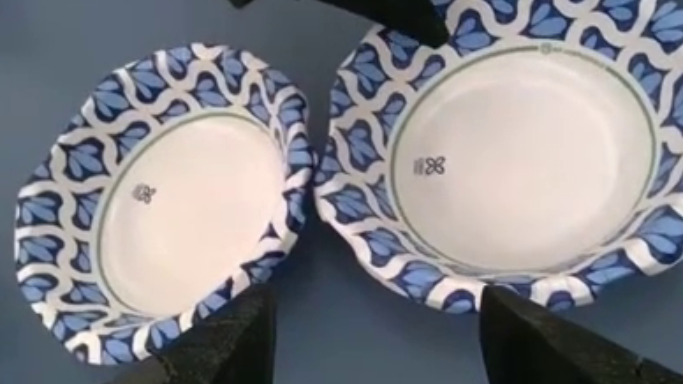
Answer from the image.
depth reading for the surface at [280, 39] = 40.6 cm
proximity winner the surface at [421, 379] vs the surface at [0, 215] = the surface at [421, 379]
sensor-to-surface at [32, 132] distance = 45.4 cm
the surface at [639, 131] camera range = 27.2 cm
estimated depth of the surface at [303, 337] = 29.6 cm
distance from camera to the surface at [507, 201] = 28.3 cm
